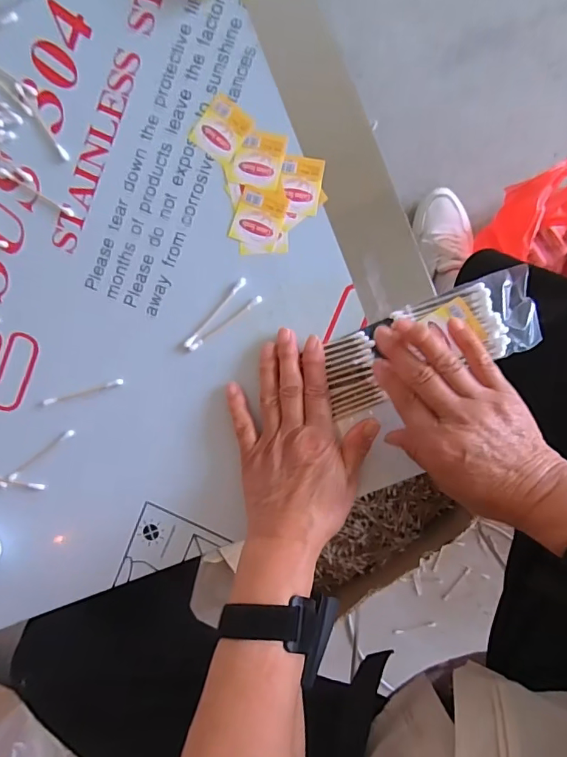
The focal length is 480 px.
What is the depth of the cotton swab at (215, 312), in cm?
39.0
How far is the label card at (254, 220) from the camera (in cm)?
38.4
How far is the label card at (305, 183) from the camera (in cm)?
37.8
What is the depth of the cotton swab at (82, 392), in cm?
40.6
